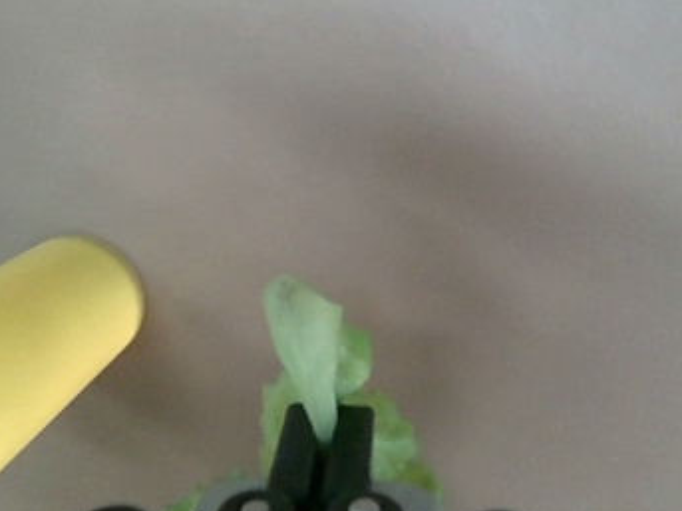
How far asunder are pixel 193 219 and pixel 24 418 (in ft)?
0.37

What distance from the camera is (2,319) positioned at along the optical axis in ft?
0.93

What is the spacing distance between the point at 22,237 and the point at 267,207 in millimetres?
119

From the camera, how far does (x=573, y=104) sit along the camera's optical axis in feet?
1.02

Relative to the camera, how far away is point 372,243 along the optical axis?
343 mm

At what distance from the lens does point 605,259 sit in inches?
12.94

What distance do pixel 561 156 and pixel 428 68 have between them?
0.07 meters

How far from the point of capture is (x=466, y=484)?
37.0 centimetres

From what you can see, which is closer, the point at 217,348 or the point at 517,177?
the point at 517,177

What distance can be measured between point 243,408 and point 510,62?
0.663ft

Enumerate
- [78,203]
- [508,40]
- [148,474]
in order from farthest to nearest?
[148,474], [78,203], [508,40]

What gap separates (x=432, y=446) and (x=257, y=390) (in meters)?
0.09

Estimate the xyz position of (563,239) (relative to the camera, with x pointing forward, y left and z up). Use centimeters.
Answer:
(32.9, -9.6, 0.7)

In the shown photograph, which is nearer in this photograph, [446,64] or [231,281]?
[446,64]

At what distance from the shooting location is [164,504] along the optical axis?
0.40 meters

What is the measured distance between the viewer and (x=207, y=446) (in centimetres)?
38.6

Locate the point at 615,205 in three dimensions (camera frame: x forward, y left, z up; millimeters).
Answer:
(321, -117, 21)

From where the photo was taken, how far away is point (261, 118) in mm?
334

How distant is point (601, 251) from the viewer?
0.33m

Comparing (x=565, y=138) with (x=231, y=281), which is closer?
(x=565, y=138)

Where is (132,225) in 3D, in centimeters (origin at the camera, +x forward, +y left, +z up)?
(35.8, 9.5, 1.4)

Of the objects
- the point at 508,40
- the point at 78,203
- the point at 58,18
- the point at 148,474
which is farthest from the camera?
the point at 148,474

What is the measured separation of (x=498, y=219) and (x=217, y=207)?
0.409 ft
